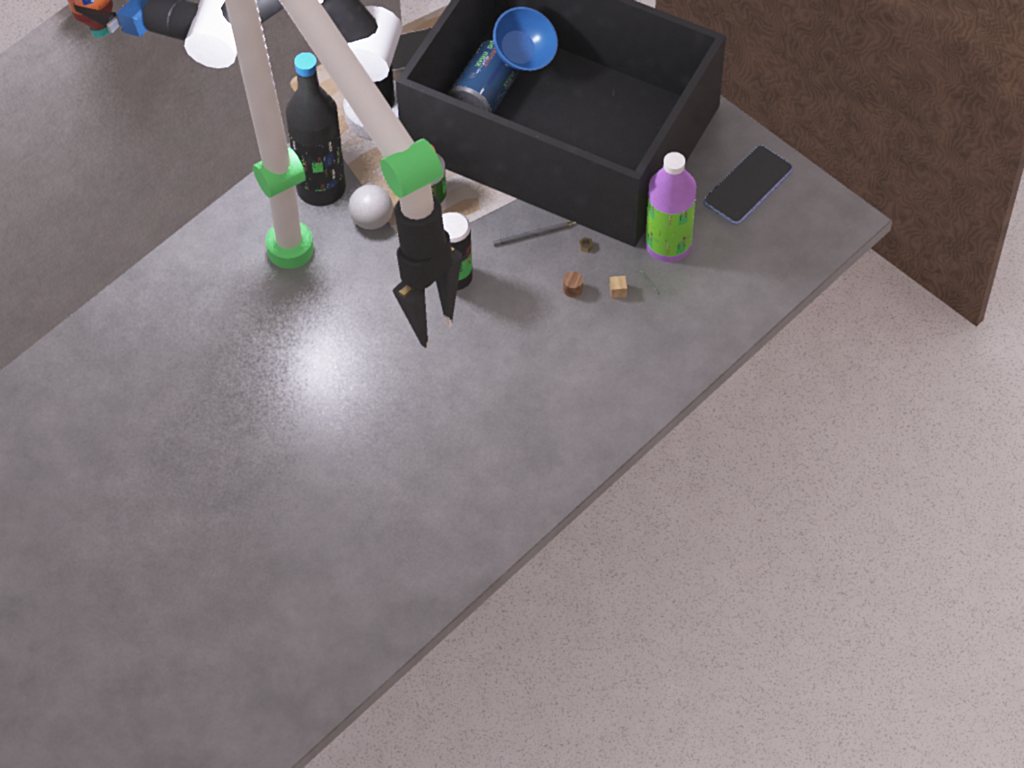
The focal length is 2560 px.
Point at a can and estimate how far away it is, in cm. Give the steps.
Pixel: (484, 79)
Edge pixels: (467, 65), (506, 91)
Size in the image = sqrt((506 - 467)^2 + (91 - 65)^2) = 47 px
Actual size ≈ 7.2 cm
Depth = focal length * actual size / size in the image = 2560 * 7.2 / 47 = 392.2 cm
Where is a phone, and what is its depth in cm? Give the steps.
Pixel: (748, 185)
Edge pixels: (733, 169), (763, 200)
Size in the image = sqrt((763 - 733)^2 + (200 - 169)^2) = 43 px
Actual size ≈ 6.8 cm
Depth = focal length * actual size / size in the image = 2560 * 6.8 / 43 = 404.8 cm
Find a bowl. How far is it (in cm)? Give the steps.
Pixel: (525, 39)
Edge pixels: (493, 39), (556, 39)
Size in the image = 556 - 493 = 63 px
Actual size ≈ 9.7 cm
Depth = focal length * actual size / size in the image = 2560 * 9.7 / 63 = 394.2 cm
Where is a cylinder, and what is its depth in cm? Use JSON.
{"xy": [572, 284], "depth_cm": 377.0}
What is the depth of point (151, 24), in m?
3.784
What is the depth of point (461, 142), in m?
3.834
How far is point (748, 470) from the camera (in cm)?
438.7
